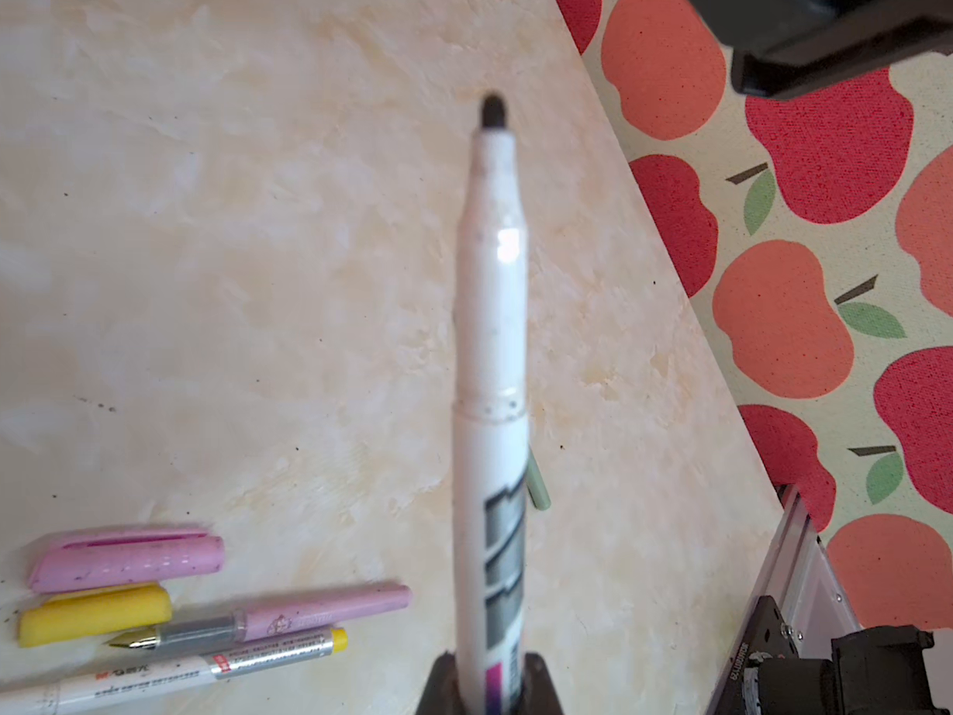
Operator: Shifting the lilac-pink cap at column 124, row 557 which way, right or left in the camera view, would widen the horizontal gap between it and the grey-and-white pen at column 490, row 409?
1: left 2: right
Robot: 1
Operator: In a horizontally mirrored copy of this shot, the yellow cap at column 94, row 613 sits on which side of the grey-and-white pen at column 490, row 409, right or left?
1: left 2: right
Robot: 2
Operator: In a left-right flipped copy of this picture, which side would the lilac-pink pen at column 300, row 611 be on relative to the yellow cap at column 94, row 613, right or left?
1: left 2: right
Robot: 1
